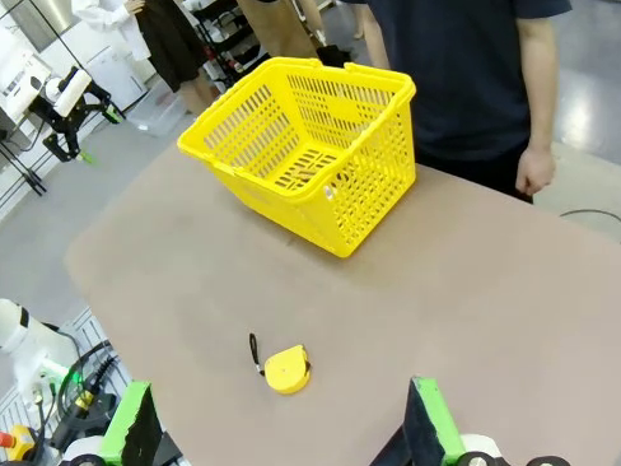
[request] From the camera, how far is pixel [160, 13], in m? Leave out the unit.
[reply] 2.064
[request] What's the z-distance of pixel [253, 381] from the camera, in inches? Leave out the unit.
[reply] 24.8
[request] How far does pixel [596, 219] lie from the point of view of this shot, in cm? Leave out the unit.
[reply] 157.0
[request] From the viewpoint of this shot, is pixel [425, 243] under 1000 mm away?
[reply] yes
